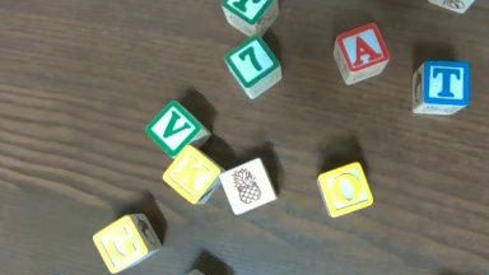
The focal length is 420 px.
Does the yellow-faced cube near 343,181 fit in 2 centimetres of space side to side?
Options: Yes | No
Answer: No
How wide is the blank yellow cube near 127,242, for grasping purposes?
Options: 2.0 centimetres | 1.1 centimetres | 3.7 centimetres | 0.6 centimetres
Answer: 3.7 centimetres
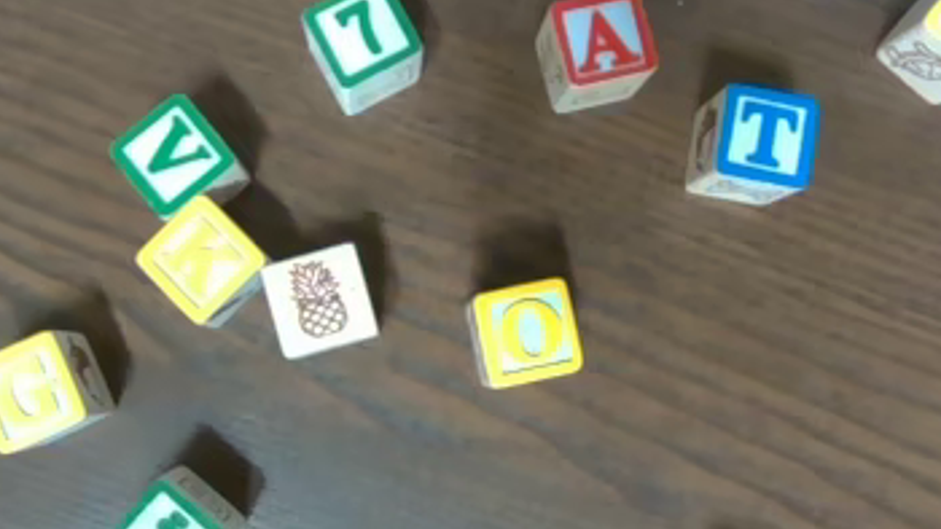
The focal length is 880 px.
Does the yellow block near 202,259 fit in 1 centimetre of space side to side?
Options: Yes | No
Answer: No
